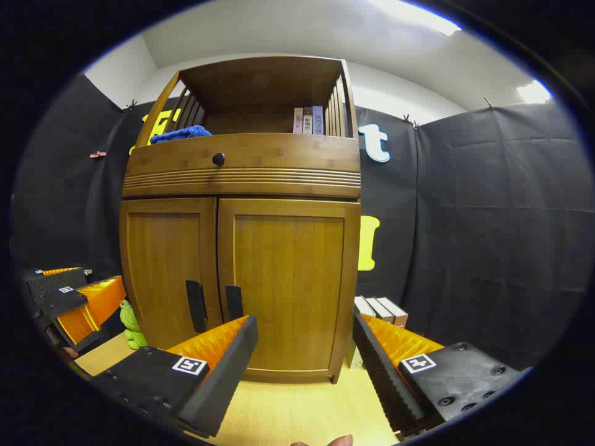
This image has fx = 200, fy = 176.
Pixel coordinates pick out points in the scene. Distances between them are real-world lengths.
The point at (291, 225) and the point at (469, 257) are 34.9 inches apart.
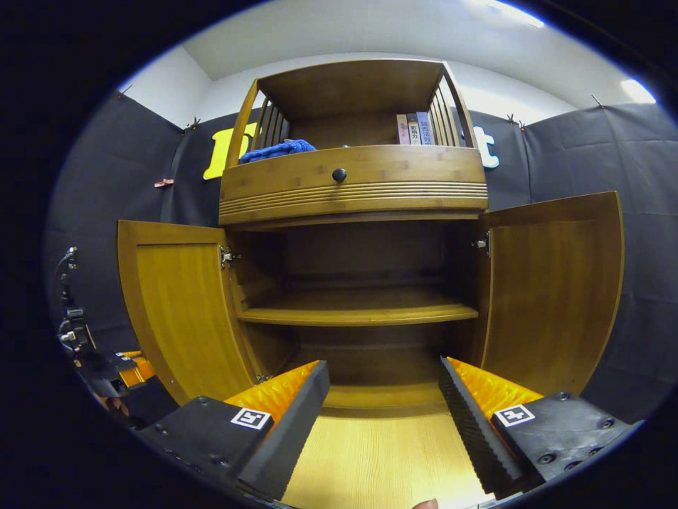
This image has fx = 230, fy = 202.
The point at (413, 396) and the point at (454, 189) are 22.7 inches apart.
